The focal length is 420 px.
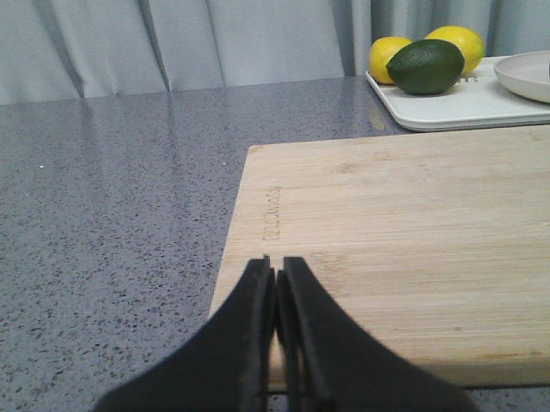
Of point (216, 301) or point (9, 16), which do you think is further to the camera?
point (9, 16)

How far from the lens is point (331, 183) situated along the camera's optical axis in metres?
0.30

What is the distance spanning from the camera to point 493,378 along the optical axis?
0.16 m

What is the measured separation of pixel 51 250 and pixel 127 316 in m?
0.10

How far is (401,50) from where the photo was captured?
49.6 centimetres

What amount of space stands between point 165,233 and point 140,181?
0.10 metres

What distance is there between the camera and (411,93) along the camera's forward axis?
509 mm

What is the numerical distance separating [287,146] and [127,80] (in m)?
0.39

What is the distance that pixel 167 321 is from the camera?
0.21 metres

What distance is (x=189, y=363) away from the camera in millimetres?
67

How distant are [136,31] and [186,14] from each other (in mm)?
78

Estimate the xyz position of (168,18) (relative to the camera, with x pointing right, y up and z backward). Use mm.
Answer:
(-152, 240, -603)

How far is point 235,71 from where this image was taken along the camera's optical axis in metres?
0.65

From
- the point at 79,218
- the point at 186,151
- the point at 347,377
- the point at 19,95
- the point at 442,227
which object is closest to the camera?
the point at 347,377

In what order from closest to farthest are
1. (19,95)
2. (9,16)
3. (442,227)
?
(442,227) < (9,16) < (19,95)

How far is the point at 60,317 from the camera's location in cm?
22.1

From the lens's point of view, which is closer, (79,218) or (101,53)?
(79,218)

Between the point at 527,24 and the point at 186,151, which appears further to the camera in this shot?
the point at 527,24

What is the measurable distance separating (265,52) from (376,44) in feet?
0.55

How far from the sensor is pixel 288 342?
9.8cm

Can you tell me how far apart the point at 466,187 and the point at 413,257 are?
0.293 ft

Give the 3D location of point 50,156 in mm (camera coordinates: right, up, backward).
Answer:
(-238, 32, -448)

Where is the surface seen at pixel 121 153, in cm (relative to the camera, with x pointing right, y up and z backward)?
(-16.0, 3.5, -43.8)
